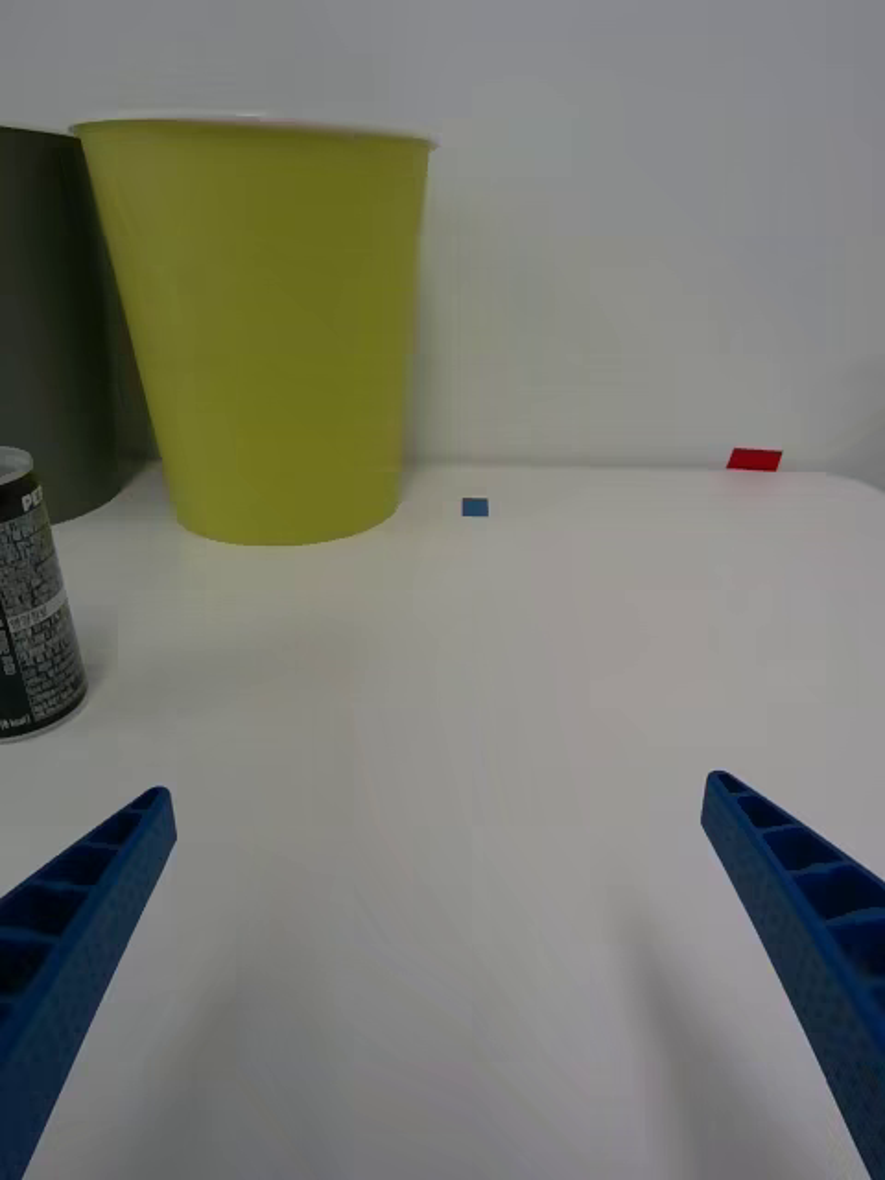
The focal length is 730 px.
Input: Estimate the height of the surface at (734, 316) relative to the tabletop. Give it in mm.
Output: It's 129 millimetres up.
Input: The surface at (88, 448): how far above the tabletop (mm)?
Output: Its height is 44 millimetres.
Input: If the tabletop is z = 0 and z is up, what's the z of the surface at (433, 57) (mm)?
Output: Its height is 286 millimetres.
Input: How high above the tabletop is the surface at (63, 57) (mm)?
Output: It's 280 millimetres up.
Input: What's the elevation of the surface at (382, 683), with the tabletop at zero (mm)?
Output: Its height is 0 millimetres.
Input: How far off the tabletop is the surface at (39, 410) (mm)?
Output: It's 77 millimetres up.
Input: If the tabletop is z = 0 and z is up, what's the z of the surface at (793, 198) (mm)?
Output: Its height is 211 millimetres.
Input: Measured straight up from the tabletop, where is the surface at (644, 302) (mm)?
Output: It's 136 millimetres up.
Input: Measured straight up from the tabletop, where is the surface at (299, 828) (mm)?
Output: It's 0 millimetres up.
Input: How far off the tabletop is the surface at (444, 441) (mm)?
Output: Its height is 21 millimetres.
